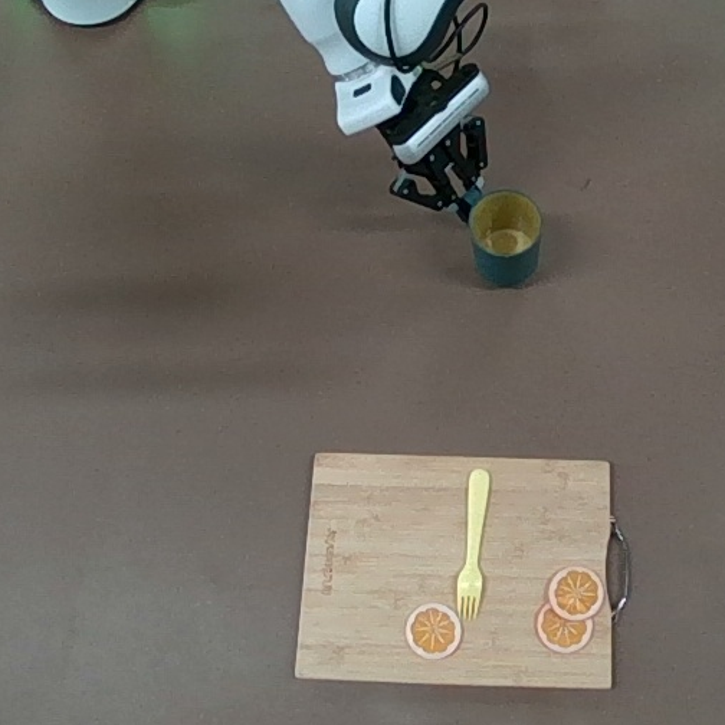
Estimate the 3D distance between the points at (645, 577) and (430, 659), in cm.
24.5
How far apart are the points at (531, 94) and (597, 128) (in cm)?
9.8
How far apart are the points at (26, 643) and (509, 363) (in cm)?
60.7
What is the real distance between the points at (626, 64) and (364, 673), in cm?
81.7
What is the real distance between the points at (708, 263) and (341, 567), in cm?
55.9
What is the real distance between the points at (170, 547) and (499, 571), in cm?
36.4
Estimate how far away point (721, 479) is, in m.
1.062
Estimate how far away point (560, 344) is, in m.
1.121
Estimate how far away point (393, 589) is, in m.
1.014
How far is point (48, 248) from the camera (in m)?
1.179
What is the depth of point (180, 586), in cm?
103.2
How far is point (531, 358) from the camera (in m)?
1.114
